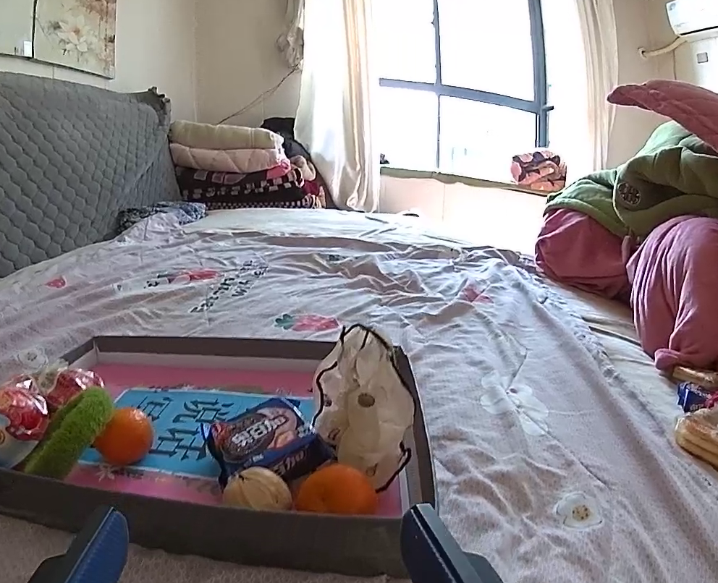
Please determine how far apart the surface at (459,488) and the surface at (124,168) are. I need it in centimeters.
Best guess: 156.7 cm.
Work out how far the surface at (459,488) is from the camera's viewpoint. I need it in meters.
0.250 m.
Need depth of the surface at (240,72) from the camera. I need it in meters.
2.650 m or so.
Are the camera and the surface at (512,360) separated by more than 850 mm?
no
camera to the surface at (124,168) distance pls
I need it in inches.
Estimated at 55.4 in.
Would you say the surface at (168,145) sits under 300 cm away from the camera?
yes
